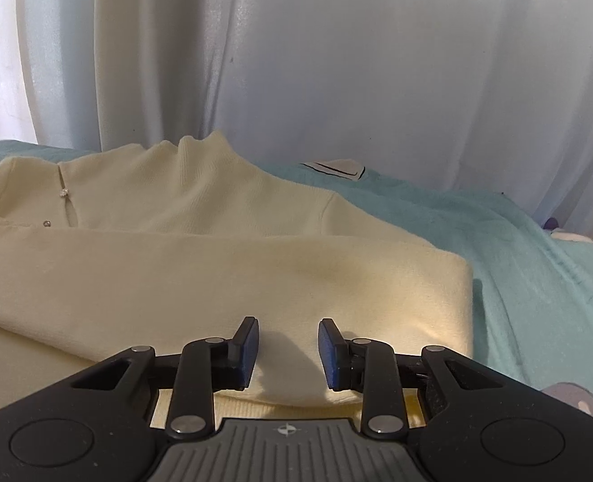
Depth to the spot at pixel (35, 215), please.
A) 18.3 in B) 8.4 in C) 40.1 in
B
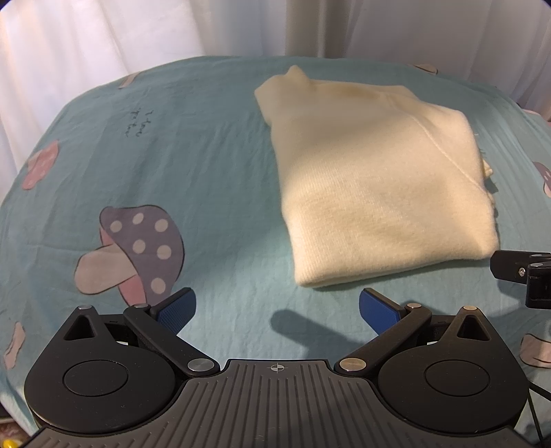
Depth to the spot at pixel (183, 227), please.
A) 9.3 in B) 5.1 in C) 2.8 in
A
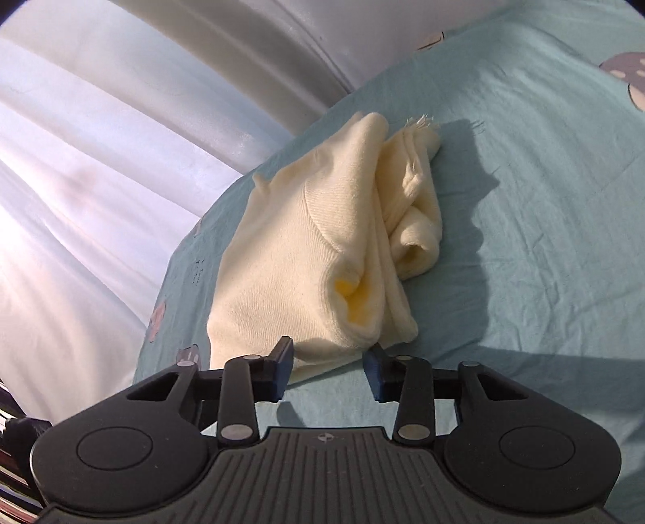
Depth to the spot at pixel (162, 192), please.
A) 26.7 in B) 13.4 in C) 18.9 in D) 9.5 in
A
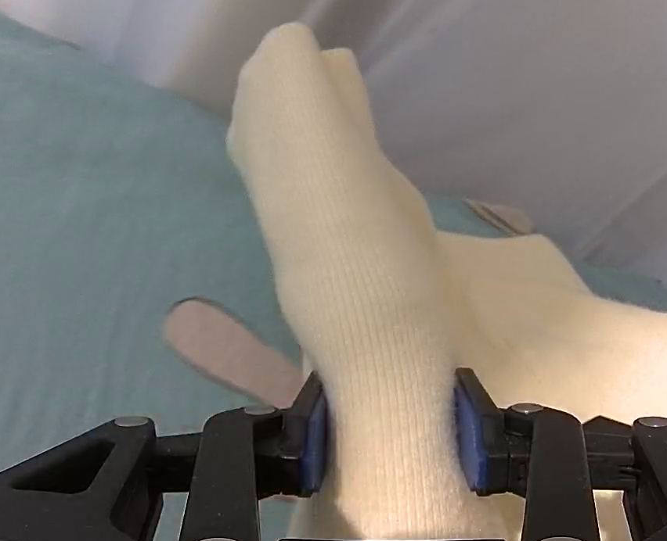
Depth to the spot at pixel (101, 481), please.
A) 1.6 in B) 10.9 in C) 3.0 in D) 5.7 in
C
